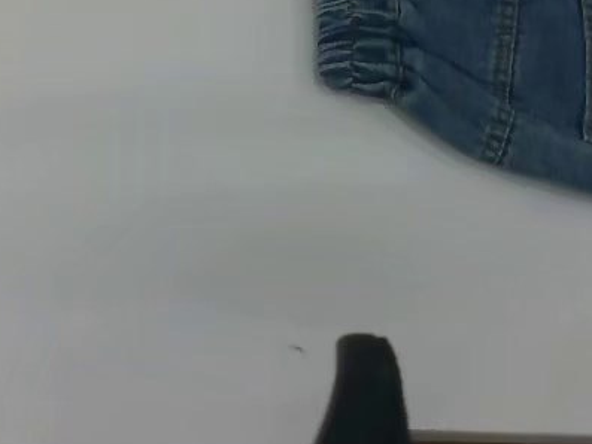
Prompt: What distance separates pixel (460, 257) from pixel (139, 395)? Report lengths in inches.
Response: 6.1 inches

Prompt: What distance separates pixel (290, 431) from pixel (237, 438)? Report lengths in inches.
Response: 0.8 inches

Prompt: What distance separates pixel (270, 160) from pixel (117, 379)? Report lengths in inches.
Response: 5.1 inches

Prompt: Camera-to-pixel (460, 257) range? Report lengths in inches.
Response: 16.5 inches

